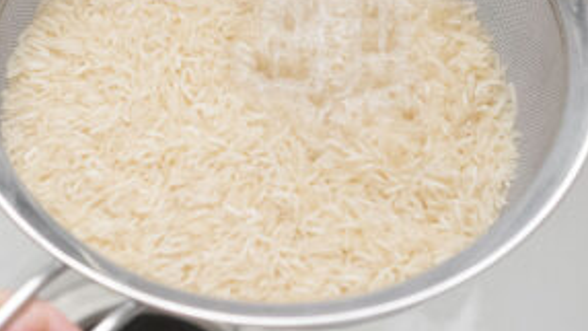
- is the camera less than 20 inches away from the uncooked rice
A: No B: Yes
- A
- I'd like the distance from the camera to the spot at pixel [389, 247].
A: 26.4 inches B: 14.2 inches C: 49.1 inches D: 91.3 inches
- A
- how far is it the spot at pixel [134, 188] to the uncooked rice at [258, 120]
A: 0.8 inches B: 1.7 inches
- B
- Give me the range from the camera to the spot at pixel [235, 138].
A: 12.9 inches B: 27.4 inches C: 6.0 inches
- B
- Give me the depth of the spot at pixel [134, 188].
A: 38.5 inches B: 19.0 inches C: 27.1 inches
- C
